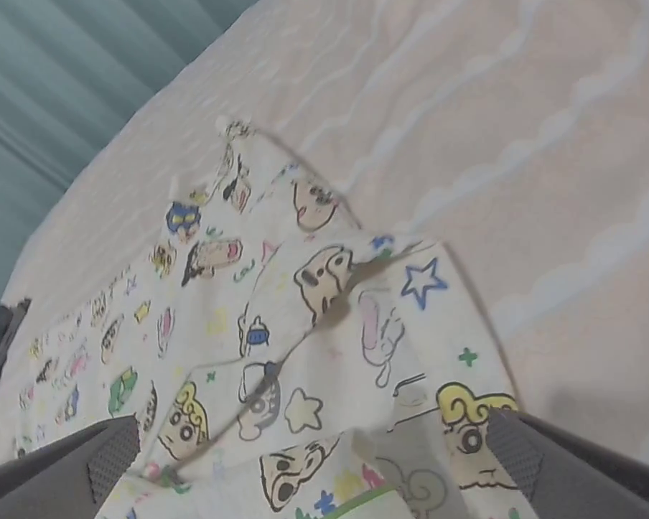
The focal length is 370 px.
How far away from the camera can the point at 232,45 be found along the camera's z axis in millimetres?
824

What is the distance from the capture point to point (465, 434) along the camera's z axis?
0.440 ft

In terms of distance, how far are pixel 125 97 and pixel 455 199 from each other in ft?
5.399

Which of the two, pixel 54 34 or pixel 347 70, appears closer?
pixel 347 70

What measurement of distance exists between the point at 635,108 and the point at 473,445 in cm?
18.1

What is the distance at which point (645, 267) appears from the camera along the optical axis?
0.411ft

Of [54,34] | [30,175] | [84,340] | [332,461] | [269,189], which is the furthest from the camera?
[30,175]

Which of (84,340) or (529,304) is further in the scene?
(84,340)

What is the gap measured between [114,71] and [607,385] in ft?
5.724

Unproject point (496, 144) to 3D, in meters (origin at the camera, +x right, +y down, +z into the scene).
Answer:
(0.100, -0.065, 0.198)

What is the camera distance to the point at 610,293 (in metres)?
0.131

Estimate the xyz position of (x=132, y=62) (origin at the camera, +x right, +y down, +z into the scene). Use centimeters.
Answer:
(-79.5, -81.6, 130.1)

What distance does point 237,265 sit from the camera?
276 mm

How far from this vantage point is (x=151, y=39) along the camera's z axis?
4.157 ft

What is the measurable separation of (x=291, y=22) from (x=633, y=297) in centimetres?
59.0

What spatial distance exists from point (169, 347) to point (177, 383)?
37mm

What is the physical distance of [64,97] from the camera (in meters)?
1.292

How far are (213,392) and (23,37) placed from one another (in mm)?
1732

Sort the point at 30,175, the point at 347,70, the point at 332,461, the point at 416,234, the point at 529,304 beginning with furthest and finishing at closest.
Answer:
the point at 30,175 > the point at 347,70 > the point at 416,234 > the point at 529,304 > the point at 332,461

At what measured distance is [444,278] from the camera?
0.556 feet

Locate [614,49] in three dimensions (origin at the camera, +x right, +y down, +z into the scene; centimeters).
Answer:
(17.1, -11.7, 16.4)

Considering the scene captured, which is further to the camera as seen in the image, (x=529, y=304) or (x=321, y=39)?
(x=321, y=39)

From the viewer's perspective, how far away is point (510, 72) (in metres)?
0.211
